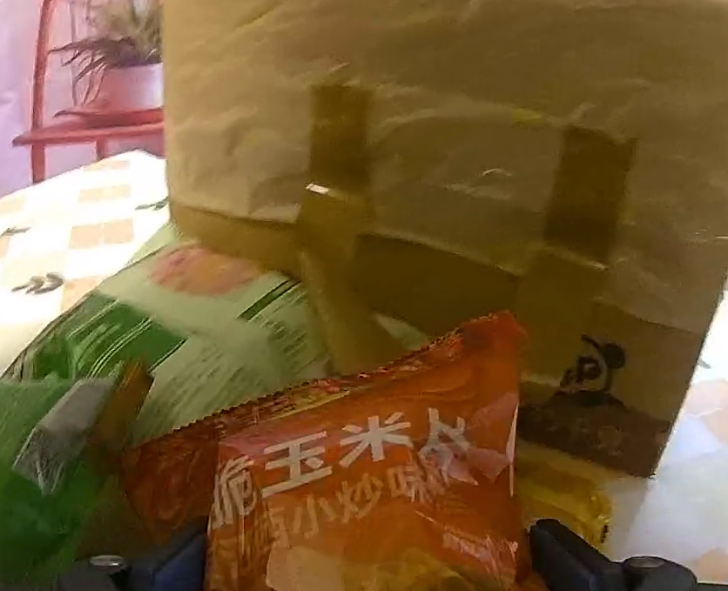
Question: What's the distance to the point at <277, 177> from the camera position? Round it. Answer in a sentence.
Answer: Relative to the camera, the point at <277, 177> sits at a depth of 31 cm.

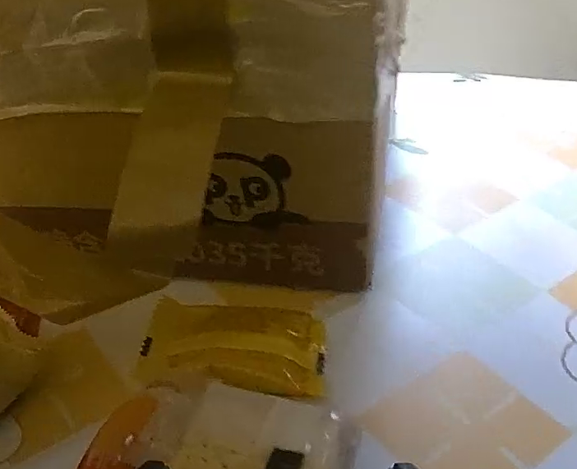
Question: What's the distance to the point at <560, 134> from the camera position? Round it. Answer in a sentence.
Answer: Relative to the camera, the point at <560, 134> sits at a depth of 38 cm.

